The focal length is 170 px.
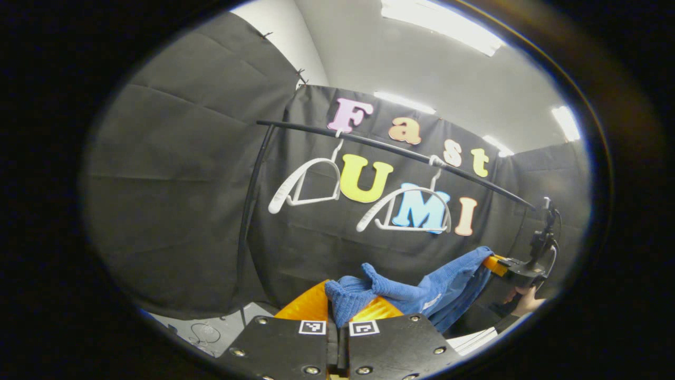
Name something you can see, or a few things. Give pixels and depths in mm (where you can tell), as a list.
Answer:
- black rail (395, 150): 385 mm
- blue ribbed garment (422, 293)

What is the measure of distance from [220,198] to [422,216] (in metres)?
1.23

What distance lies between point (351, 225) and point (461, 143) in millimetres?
1151

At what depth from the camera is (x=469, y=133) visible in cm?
104.8

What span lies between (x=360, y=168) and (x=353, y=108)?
546mm

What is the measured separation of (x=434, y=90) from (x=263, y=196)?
2.95 m

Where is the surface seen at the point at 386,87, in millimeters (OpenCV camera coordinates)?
(859, -2094, 2343)

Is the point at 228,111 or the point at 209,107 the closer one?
the point at 209,107

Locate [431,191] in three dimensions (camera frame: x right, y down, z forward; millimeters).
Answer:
(224, -3, 360)

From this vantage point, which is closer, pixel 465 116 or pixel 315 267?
pixel 315 267

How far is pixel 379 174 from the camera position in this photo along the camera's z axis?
1.08 metres

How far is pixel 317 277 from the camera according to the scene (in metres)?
0.91

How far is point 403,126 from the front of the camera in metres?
1.11

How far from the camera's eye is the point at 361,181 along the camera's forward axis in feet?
3.58

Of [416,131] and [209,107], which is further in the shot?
[416,131]

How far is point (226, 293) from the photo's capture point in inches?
29.27

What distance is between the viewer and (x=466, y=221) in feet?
3.06

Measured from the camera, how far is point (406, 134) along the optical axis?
110.5cm
